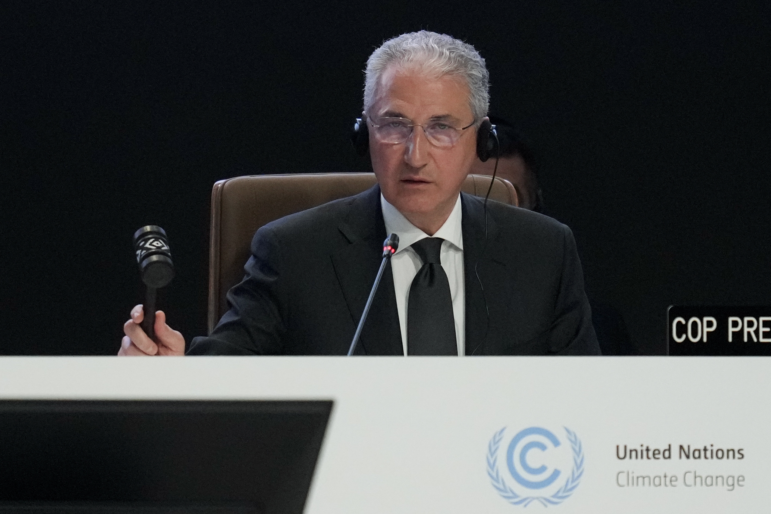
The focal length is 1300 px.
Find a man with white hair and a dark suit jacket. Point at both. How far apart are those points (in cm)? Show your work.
Man with white hair: pixel (435, 227), depth ≈ 187.0 cm
Dark suit jacket: pixel (345, 266), depth ≈ 182.7 cm
Difference across the image ≈ 13.9 cm
Depth difference = 187.0 - 182.7 = 4.3 cm
Total distance = √(difference across the image² + depth difference²) = √(13.9² + 4.3²) = 14.5 cm
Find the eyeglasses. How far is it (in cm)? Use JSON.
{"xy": [406, 126], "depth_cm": 183.4}
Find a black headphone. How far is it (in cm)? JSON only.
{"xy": [482, 138], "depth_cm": 188.0}
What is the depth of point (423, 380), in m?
1.057
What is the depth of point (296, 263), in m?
1.834
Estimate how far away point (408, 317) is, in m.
1.757
